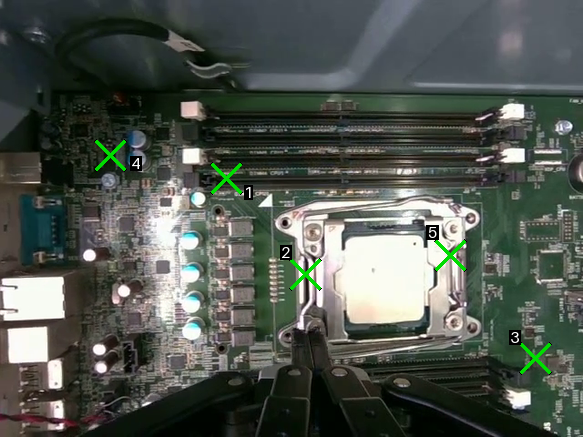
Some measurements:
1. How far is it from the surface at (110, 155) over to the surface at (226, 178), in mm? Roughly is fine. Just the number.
56
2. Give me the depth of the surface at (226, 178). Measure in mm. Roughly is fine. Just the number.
173
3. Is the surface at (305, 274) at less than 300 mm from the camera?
yes
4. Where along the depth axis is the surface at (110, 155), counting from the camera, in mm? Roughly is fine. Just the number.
171
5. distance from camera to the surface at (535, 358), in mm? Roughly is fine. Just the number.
189
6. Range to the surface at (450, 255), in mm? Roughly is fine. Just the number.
179
